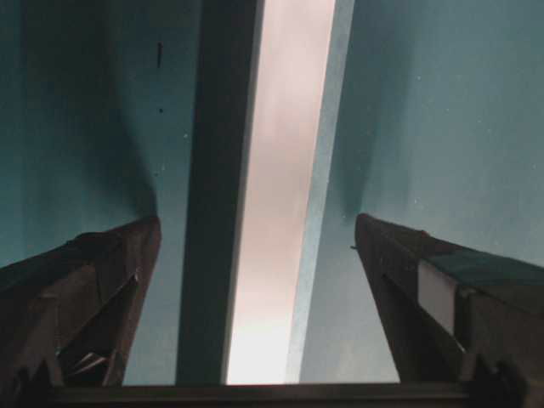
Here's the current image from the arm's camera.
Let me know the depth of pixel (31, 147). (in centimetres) 16.1cm
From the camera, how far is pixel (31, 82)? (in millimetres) 156mm
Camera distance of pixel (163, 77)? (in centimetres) 15.7cm
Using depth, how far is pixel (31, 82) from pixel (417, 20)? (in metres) 0.113m
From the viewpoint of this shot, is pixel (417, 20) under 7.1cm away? no
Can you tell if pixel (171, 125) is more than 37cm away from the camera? no
